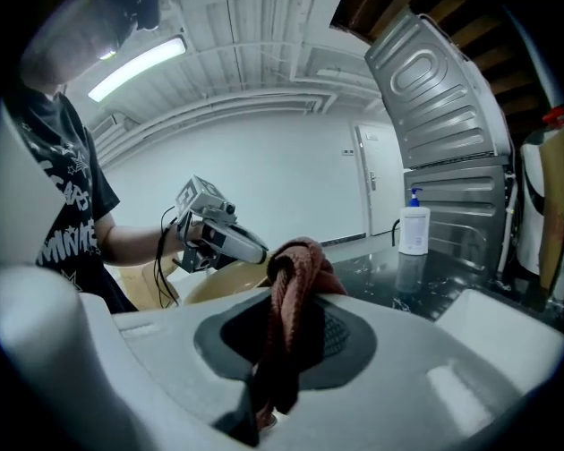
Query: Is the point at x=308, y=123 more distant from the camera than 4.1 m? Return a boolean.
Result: False
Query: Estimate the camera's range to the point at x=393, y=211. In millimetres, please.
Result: Around 2186 mm.
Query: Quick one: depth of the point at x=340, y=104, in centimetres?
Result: The point at x=340, y=104 sits about 175.5 cm away.
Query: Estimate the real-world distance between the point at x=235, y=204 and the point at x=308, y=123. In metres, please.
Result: About 1.751 m apart.
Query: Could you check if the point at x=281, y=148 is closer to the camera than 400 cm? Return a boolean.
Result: True
